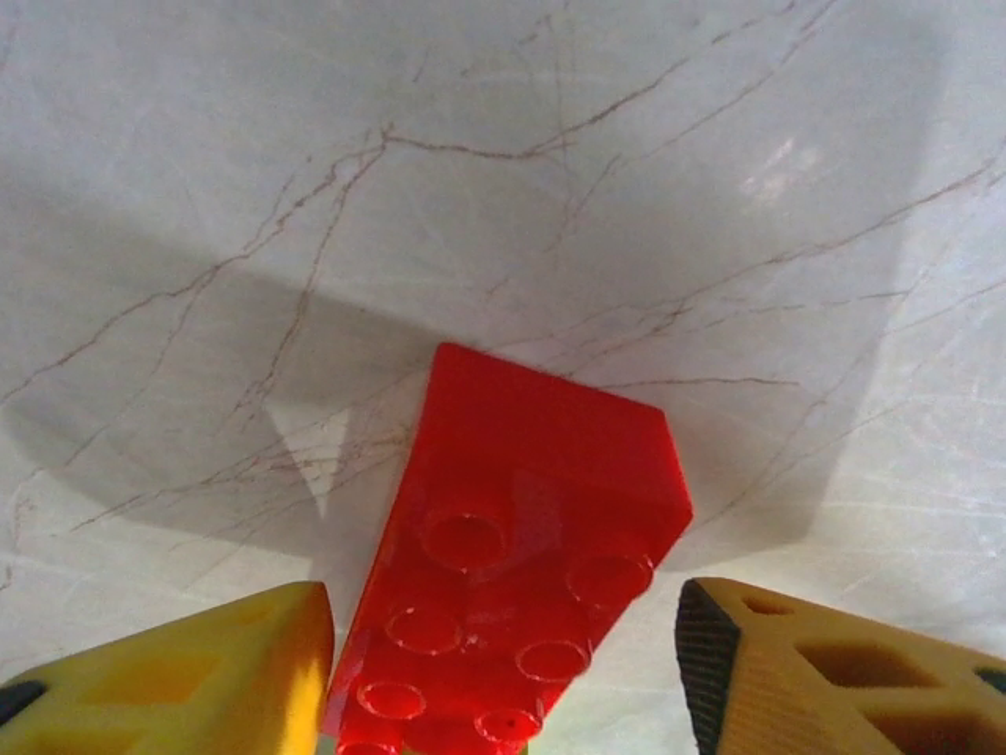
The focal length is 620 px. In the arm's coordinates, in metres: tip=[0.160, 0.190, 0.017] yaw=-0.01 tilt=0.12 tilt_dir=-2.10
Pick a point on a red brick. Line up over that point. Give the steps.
Red brick: at (527, 543)
Going straight down, the gripper lands at: (505, 612)
Error right in the image ~ 0.003 m
Error up in the image ~ 0.028 m
Image right, in the arm's axes = (cos(yaw), sin(yaw)) = (cos(-0.01), sin(-0.01)) = (1.000, -0.010)
Image up, in the arm's axes = (-sin(yaw), cos(yaw)) = (0.010, 1.000)
Move = error right * image right + error up * image up = 0.003 * (1.000, -0.010) + 0.028 * (0.010, 1.000) = (0.003, 0.028) m
Target = tip + move = (0.160, 0.190) + (0.003, 0.028) = (0.163, 0.218) m
Distance to move = sqrt(0.003**2 + 0.028**2) = 0.028 m
Already lined up (within 0.02 m)? 0.028 >= 0.02, so no
